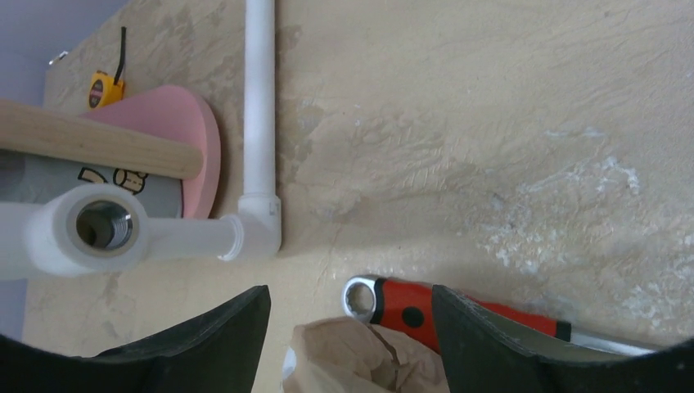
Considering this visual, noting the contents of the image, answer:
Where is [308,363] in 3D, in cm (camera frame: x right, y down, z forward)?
(-2.0, 7.4, 16.1)

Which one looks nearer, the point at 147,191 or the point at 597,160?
the point at 597,160

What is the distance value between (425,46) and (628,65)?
0.378 feet

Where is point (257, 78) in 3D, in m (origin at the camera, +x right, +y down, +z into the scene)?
(-0.078, -0.100, 0.288)

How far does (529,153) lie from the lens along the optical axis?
199mm

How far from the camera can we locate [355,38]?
0.897ft

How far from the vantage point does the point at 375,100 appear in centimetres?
25.7

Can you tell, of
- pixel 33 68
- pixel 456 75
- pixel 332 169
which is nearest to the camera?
pixel 456 75

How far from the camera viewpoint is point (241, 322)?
0.345 feet

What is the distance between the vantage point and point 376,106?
0.256 m

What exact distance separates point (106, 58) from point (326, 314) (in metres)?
0.513

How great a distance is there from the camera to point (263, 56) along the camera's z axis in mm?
293

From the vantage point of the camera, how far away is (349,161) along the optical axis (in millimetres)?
263

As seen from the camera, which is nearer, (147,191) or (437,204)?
(437,204)

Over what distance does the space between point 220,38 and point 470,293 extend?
1.125 feet

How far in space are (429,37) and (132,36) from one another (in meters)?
0.434

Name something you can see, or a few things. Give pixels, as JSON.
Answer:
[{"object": "red wrench", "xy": [426, 307]}]

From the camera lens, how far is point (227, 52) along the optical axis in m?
0.358
